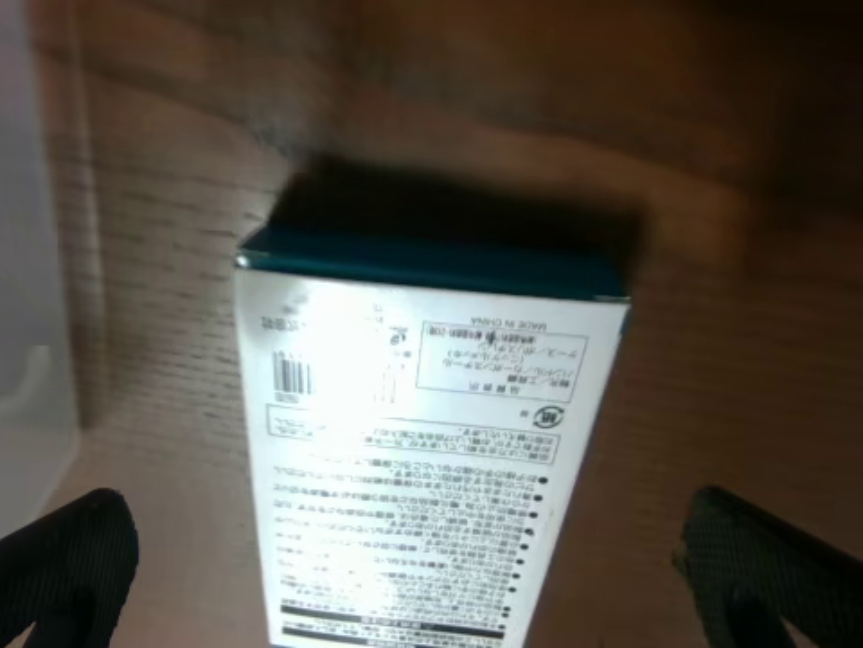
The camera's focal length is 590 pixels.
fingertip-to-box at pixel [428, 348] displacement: Right by 0.006 meters; up by 0.018 meters; forward by 0.031 meters
